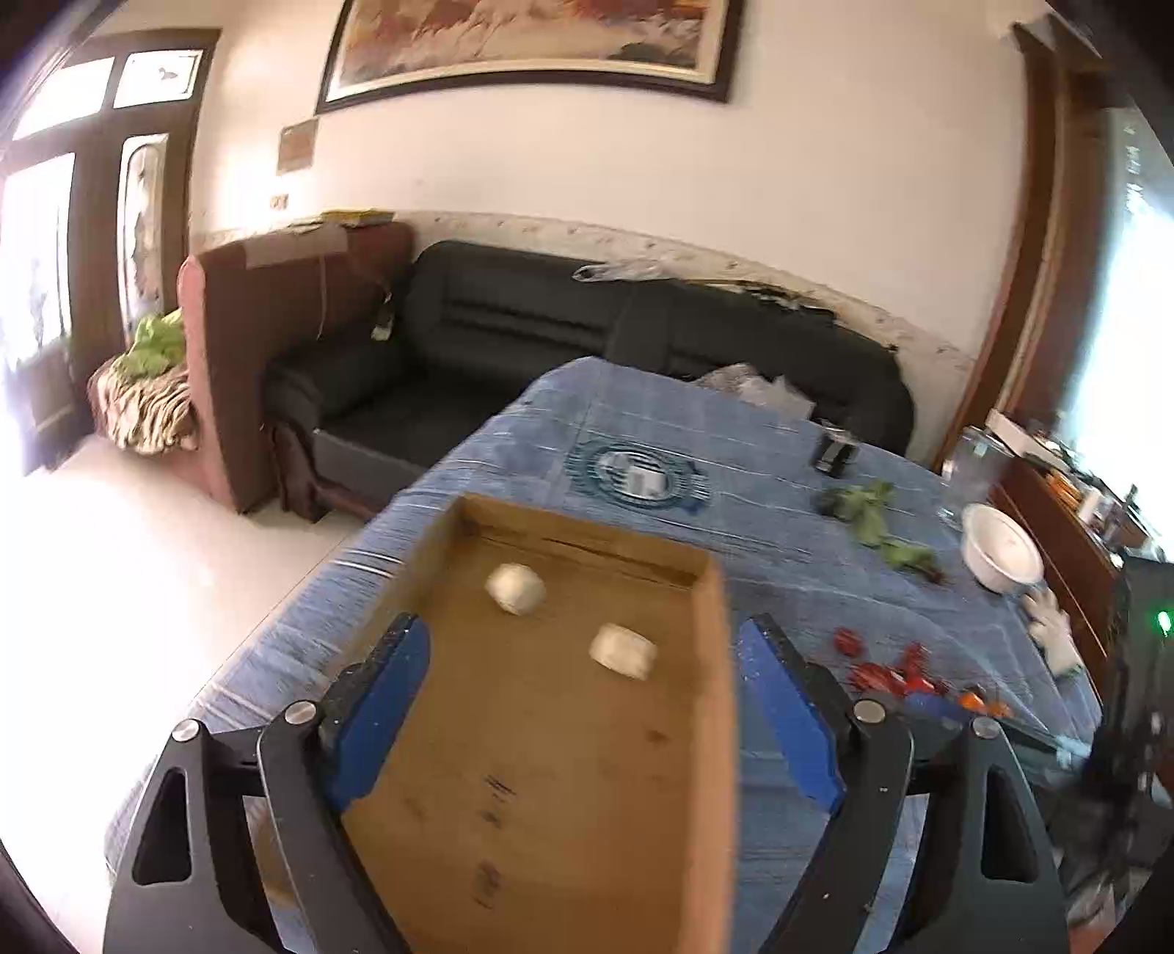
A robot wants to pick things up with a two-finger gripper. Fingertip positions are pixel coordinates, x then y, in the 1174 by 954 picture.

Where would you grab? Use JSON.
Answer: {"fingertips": [[584, 636], [661, 682]]}

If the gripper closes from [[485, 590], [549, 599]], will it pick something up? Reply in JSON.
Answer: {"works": true}

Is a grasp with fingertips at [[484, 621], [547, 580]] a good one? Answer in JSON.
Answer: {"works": true}

